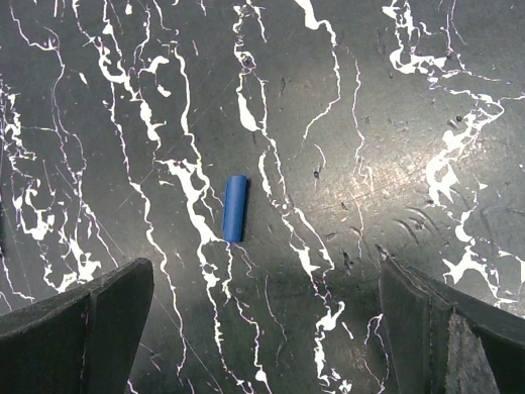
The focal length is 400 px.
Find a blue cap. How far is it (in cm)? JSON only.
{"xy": [235, 208], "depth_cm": 24.6}
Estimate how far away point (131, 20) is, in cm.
27.9
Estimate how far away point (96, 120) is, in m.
0.286
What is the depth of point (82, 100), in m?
0.289
